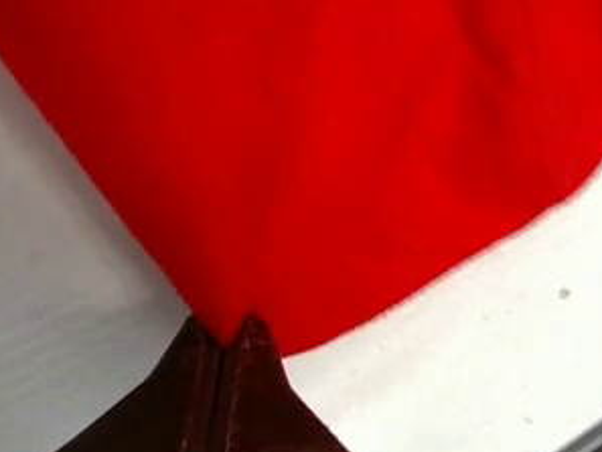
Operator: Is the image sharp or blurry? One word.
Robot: Blurry
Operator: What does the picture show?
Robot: A dark gripper's tips meet at the corner of a bright red cloth over a pale surface.
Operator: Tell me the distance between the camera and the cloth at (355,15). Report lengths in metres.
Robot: 0.138m
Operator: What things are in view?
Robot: A red cloth, dark gripper fingers and a whitish surface with a few small specks.
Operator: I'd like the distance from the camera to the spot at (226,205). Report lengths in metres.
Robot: 0.141m
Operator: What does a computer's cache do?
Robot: It keeps often-used data close at hand so it can be reached faster.
